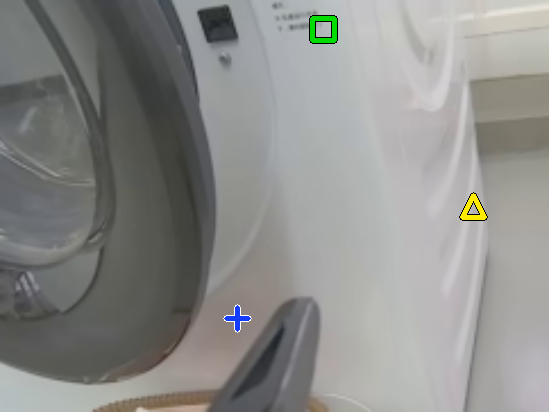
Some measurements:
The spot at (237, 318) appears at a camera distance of fifty-four centimetres.
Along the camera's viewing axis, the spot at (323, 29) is thirty-eight centimetres out.
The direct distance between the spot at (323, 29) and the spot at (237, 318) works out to twenty-seven centimetres.
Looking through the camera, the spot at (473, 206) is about seventy-six centimetres away.
